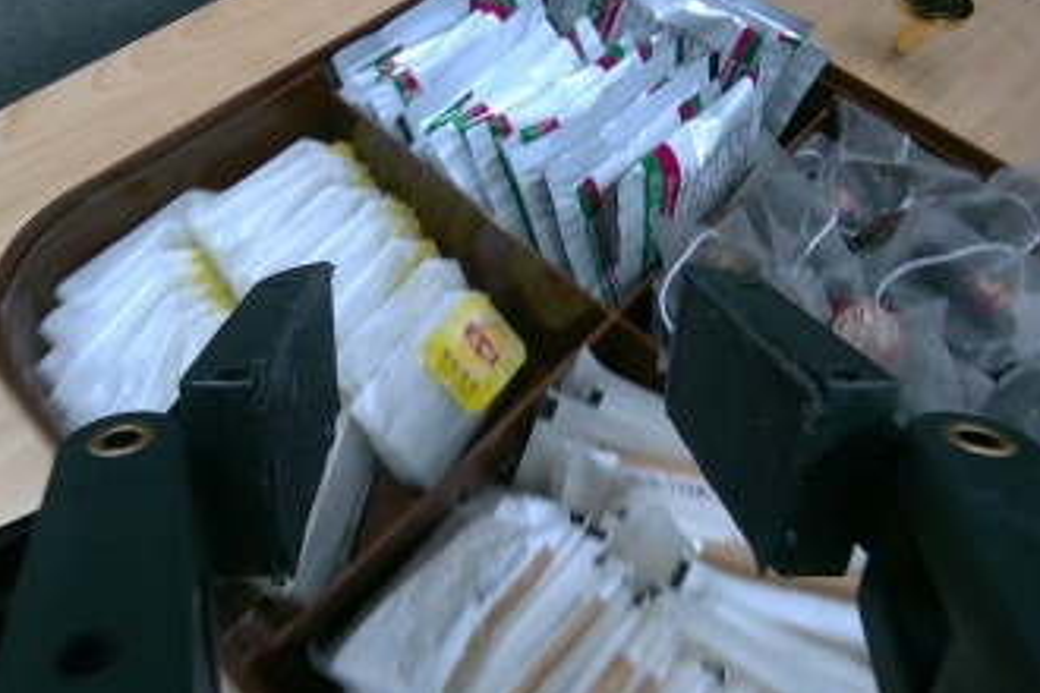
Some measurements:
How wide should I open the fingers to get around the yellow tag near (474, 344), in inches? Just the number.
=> 1.0
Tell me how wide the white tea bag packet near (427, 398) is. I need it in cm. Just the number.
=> 3.3
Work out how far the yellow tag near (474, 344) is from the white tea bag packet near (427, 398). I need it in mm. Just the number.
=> 24
